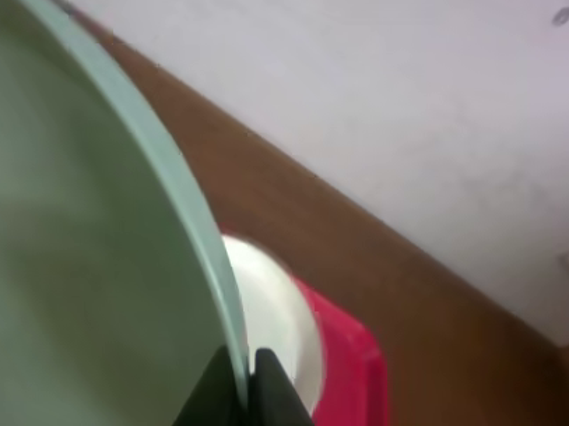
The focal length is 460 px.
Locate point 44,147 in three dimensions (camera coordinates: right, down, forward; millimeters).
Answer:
(-56, -15, 101)

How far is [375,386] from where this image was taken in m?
0.49

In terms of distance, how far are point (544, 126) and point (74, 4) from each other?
601 mm

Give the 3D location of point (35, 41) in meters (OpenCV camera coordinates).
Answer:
(-0.051, -0.035, 0.088)

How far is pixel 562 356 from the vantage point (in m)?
0.89

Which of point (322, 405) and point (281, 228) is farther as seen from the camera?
point (281, 228)

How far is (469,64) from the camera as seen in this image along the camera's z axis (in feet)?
1.79

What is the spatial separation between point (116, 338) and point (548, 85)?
59.7 cm

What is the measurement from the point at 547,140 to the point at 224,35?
1.417ft

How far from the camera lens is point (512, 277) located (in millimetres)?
792

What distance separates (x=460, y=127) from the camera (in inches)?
23.80

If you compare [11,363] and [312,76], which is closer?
[11,363]

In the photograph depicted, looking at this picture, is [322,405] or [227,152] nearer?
[322,405]

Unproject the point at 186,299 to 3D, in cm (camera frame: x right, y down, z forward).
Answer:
(-2.2, 1.9, 9.9)

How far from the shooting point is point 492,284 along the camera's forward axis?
0.81m

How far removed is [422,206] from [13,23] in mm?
668

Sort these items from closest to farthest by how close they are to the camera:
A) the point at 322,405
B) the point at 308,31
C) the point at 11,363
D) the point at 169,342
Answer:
the point at 169,342 < the point at 11,363 < the point at 322,405 < the point at 308,31

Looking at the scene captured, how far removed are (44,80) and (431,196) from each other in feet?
2.14

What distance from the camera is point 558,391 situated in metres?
0.80

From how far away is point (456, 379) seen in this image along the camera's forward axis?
62.2cm

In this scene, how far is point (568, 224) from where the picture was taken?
702 mm

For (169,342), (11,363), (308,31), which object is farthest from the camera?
(308,31)

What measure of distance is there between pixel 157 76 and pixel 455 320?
0.55 metres
